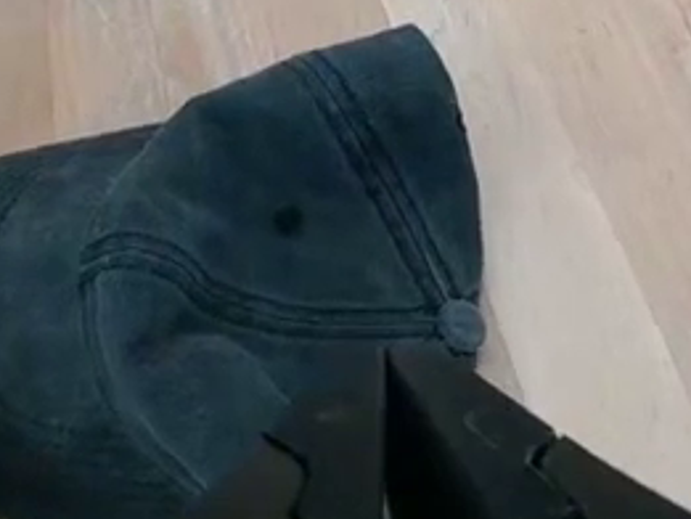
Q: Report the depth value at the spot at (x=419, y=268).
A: about 28.0cm
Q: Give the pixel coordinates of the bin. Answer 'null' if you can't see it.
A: null
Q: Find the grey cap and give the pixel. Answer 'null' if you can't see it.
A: (x=186, y=305)
